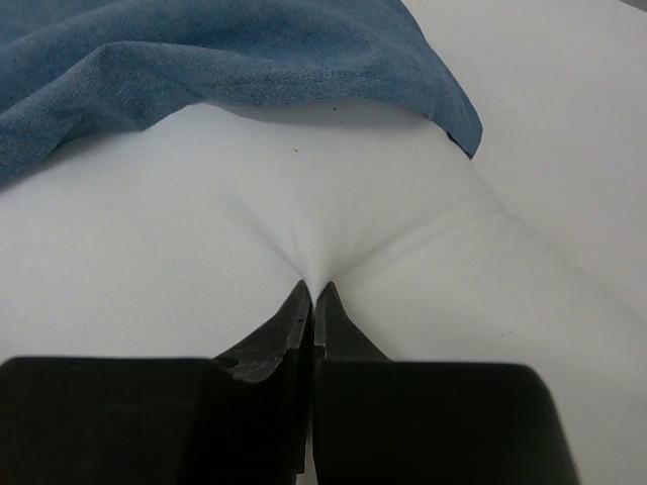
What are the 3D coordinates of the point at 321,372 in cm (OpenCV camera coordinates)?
(-0.1, 1.2, 3.4)

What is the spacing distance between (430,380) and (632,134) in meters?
0.44

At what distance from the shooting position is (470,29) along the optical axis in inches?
15.19

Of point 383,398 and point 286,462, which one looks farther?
point 286,462

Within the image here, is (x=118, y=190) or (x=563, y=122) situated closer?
(x=118, y=190)

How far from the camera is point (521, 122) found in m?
0.36

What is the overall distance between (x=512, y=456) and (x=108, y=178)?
22.7 cm

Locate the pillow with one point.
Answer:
(183, 263)

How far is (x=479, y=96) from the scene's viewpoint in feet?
1.20

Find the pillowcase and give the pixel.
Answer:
(203, 52)

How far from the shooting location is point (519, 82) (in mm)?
374

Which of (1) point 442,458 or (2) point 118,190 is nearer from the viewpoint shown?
(1) point 442,458

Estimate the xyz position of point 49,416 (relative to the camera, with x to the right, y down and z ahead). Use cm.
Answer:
(-2.2, 1.4, 3.1)

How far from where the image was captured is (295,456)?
7.2cm

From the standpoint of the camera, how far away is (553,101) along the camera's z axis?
0.37 metres

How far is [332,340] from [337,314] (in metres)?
0.02

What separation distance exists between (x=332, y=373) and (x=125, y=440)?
1.7 centimetres

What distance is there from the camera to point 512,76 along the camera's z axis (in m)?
0.38

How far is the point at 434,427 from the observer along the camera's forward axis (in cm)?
3.0
